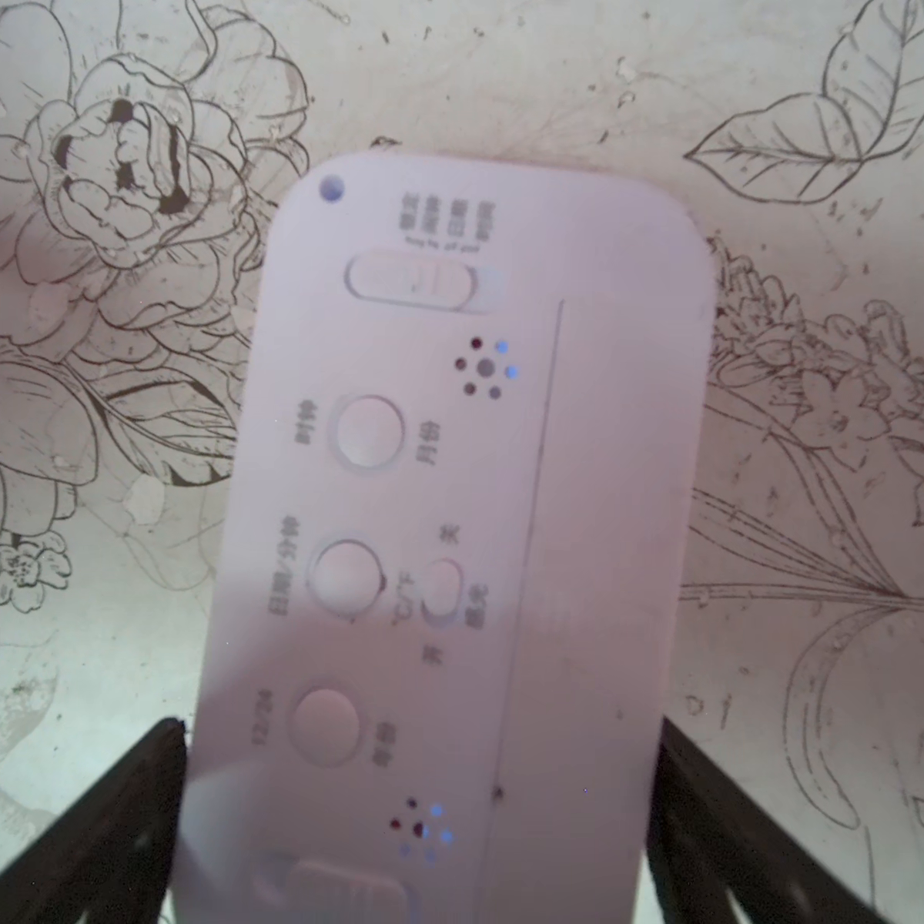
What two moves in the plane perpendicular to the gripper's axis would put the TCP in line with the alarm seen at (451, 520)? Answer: 0.6 centimeters right, then 4.1 centimeters up
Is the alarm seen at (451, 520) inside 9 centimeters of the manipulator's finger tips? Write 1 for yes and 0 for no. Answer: 1
